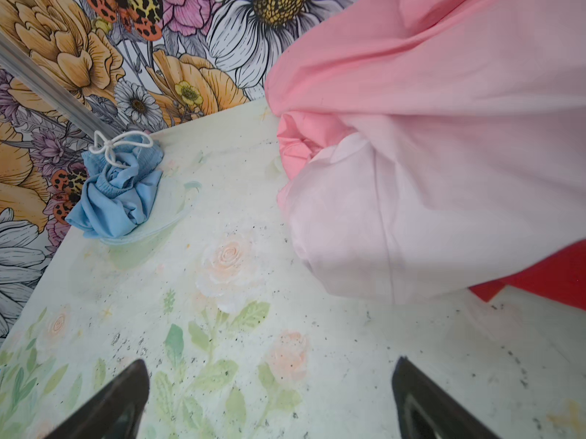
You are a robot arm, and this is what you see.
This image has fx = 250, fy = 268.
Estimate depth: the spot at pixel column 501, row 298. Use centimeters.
21.5 cm
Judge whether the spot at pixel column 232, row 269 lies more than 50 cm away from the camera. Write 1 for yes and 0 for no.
0
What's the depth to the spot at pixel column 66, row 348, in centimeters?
37.8 cm
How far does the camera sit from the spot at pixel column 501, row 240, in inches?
5.1 in
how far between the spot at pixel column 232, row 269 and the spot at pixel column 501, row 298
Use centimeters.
27.7 cm
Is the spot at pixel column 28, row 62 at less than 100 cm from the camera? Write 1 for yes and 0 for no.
1
